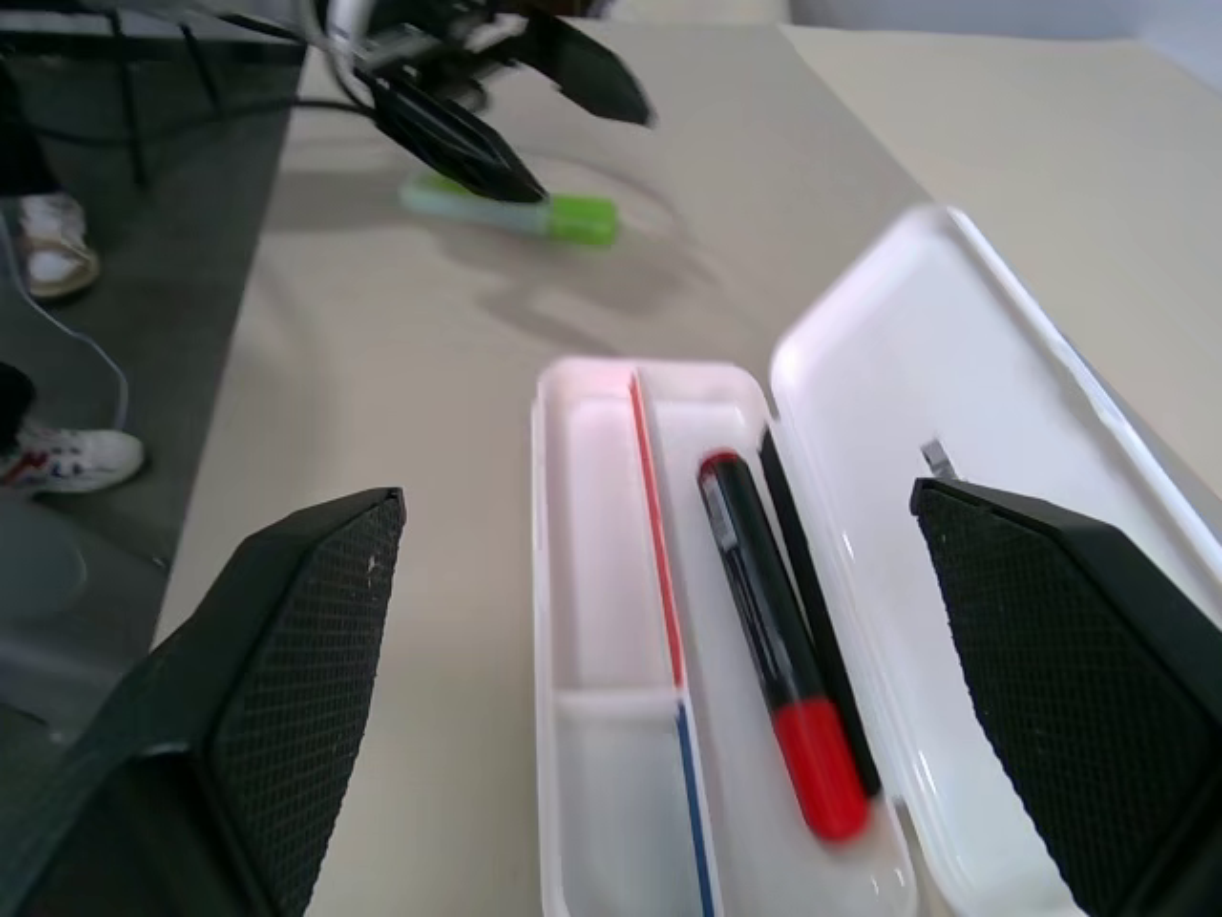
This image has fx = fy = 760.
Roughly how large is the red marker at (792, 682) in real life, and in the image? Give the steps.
Actual size ≈ 12.6 cm
Opposite edges: (714, 453), (845, 838)
Size in the image = √((845 − 714)² + (838 − 453)²) = 407 px
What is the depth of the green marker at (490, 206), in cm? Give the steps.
Actual size ≈ 11.5 cm
Opposite edges: (399, 193), (617, 224)
Size in the image = √((617 − 399)² + (224 − 193)²) = 220 px
Distance from the camera = focal length × actual size ÷ size in the image = 760 × 11.5 ÷ 220 = 39.7 cm
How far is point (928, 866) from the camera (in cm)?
19.0
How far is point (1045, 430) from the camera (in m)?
0.192
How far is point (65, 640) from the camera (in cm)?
41.0
